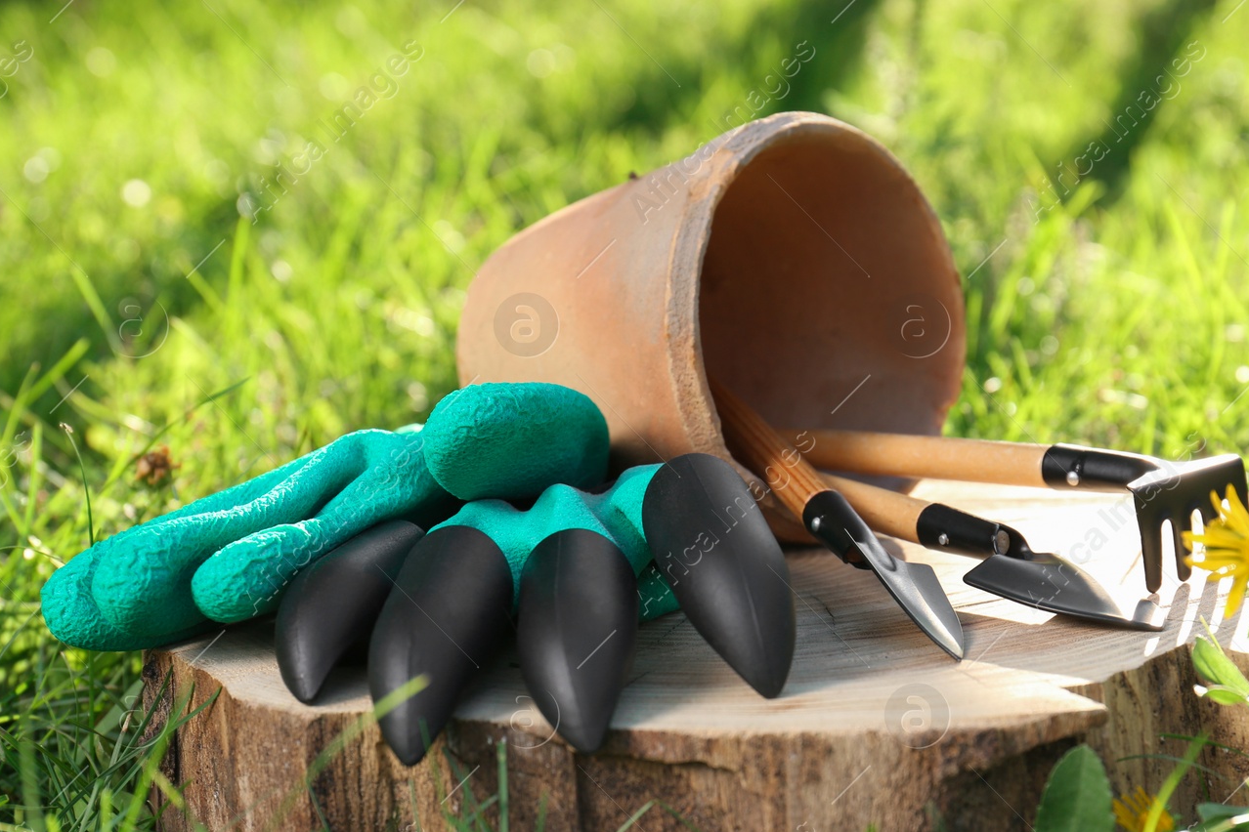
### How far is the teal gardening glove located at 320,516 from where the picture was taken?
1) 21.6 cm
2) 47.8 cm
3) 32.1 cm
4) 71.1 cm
2)

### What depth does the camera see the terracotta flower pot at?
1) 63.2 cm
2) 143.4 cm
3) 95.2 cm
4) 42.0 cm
1)

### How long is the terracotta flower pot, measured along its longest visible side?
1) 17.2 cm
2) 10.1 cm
1)

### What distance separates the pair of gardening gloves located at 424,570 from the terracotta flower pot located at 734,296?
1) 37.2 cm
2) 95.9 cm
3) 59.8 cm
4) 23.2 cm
4)

